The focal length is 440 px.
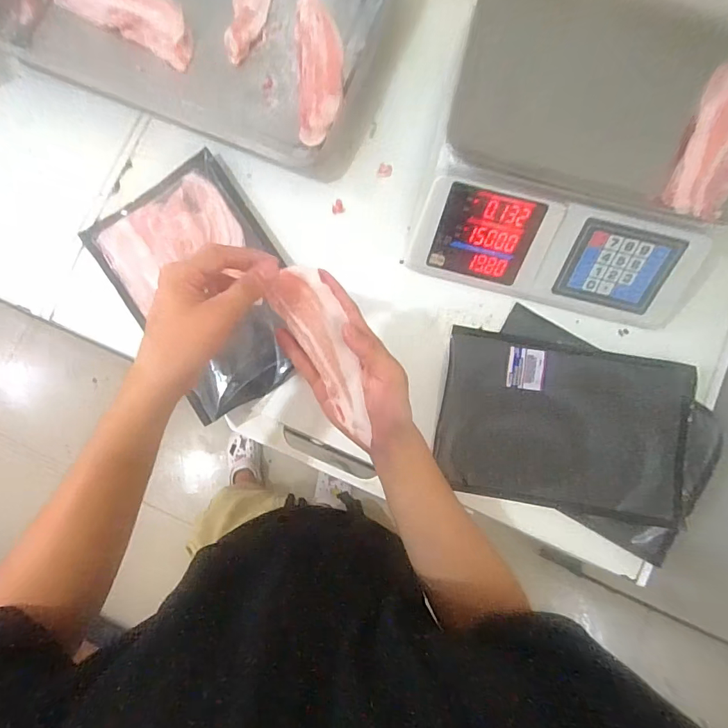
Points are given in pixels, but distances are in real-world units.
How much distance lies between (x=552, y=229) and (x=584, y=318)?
0.409 feet

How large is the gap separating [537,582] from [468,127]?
1555 mm

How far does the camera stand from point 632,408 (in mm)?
580

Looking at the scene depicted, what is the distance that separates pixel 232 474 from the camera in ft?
4.65

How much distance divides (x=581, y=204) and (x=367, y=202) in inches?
9.82

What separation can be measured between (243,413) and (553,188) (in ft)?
1.44

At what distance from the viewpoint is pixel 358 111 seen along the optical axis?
1.959 ft

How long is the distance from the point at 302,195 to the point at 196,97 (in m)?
0.19

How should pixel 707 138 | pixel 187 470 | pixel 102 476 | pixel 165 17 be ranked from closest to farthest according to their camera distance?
pixel 102 476 < pixel 707 138 < pixel 165 17 < pixel 187 470

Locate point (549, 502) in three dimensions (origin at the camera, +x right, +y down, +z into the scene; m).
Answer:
(0.228, 0.174, 0.557)

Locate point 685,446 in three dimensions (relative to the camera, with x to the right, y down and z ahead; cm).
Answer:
(38.9, 10.4, 56.4)

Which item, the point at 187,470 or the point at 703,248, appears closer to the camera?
the point at 703,248

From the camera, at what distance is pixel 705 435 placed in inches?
22.25

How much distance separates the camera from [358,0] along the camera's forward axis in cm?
64.9

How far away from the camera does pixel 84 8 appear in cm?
59.3

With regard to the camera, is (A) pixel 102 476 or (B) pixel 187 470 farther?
(B) pixel 187 470

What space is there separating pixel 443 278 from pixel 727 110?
0.34 metres

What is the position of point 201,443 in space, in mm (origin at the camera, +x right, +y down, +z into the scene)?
(-584, 288, 1529)

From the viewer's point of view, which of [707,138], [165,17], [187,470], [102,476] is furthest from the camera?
[187,470]

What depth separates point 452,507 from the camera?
45.1cm

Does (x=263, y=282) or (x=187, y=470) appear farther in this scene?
(x=187, y=470)

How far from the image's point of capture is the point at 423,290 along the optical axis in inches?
22.88

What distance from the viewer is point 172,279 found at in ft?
1.17
